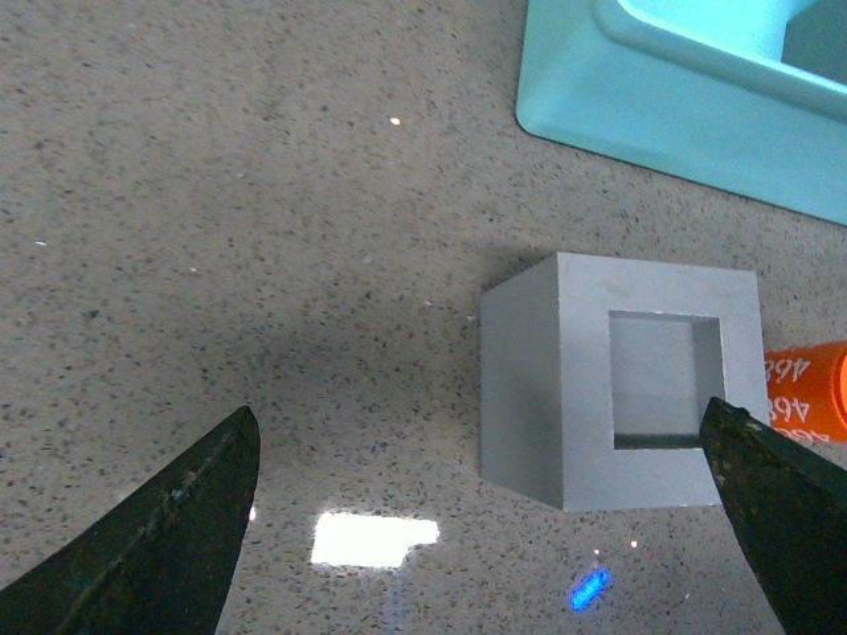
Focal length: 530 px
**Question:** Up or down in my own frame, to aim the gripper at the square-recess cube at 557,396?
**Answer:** Go down.

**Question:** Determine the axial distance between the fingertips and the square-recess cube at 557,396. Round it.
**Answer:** The square-recess cube at 557,396 is 3 in ahead.

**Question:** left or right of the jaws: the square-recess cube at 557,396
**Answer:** Going by the photo, right.

